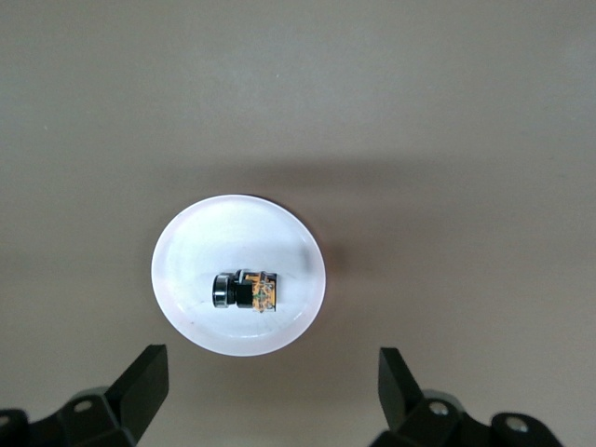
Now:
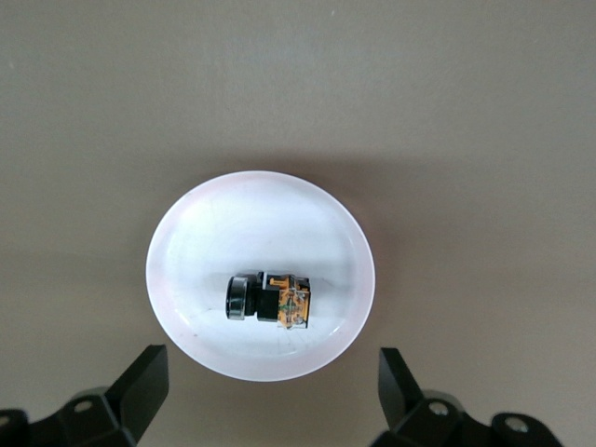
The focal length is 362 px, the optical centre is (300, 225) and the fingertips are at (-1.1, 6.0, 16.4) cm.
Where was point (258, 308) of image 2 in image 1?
[237, 298]
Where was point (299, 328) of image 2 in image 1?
[270, 312]
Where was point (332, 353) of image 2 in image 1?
[298, 331]
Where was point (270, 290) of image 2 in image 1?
[245, 283]
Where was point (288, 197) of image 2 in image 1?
[257, 214]
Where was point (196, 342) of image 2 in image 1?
[192, 328]
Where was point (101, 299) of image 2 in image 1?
[118, 298]
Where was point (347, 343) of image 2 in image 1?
[308, 323]
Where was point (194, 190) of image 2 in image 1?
[184, 211]
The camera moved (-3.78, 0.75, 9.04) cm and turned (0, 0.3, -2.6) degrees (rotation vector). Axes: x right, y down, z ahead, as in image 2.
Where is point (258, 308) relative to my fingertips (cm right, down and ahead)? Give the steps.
Match in image 1: (237, 298)
Lens distortion: small
Corrected for the turn = (237, 298) rotated by (0, -0.3, 2.6) degrees = (232, 295)
Disparity in x = 232 − 258 = -26 px
Pixels from centre = 232 − 300 = -68 px
Depth = (focal length × move right − pixels from centre × move ahead) ÷ disparity = (362 × (-3.78) − (-68) × 9.04) ÷ (-26) = (-1368.36 − (-614.72)) ÷ (-26) = -753.64 ÷ (-26) = 29.0 cm
Right of the camera = (x − centre x) × depth ÷ focal length = (258 − 300) × 29.0 ÷ 362 = -3.4 cm
Down from the camera = (y − centre y) × depth ÷ focal length = (308 − 225) × 29.0 ÷ 362 = 6.6 cm
From the fingertips = (right, down, depth) − fingertips = (-3.4, 6.6, 29.0) − (-1.1, 6.0, 16.4) = (-2.3, 0.6, 12.6) cm
Between the fingers? no
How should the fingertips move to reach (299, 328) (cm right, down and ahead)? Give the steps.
Match in image 1: (270, 312)
Lens distortion: small
Corrected for the turn = (270, 312) rotated by (0, -0.3, 2.6) degrees = (264, 311)
Disparity in x = 264 − 299 = -35 px
Pixels from centre = 264 − 300 = -36 px
Depth = (focal length × move right − pixels from centre × move ahead) ÷ disparity = (362 × (-3.78) − (-36) × 9.04) ÷ (-35) = (-1368.36 − (-325.44)) ÷ (-35) = -1042.92 ÷ (-35) = 29.8 cm
Right of the camera = (x − centre x) × depth ÷ focal length = (299 − 300) × 29.8 ÷ 362 = -0.1 cm
Down from the camera = (y − centre y) × depth ÷ focal length = (328 − 225) × 29.8 ÷ 362 = 8.5 cm
From the fingertips = (right, down, depth) − fingertips = (-0.1, 8.5, 29.8) − (-1.1, 6.0, 16.4) = (1.0, 2.5, 13.4) cm
Between the fingers? no
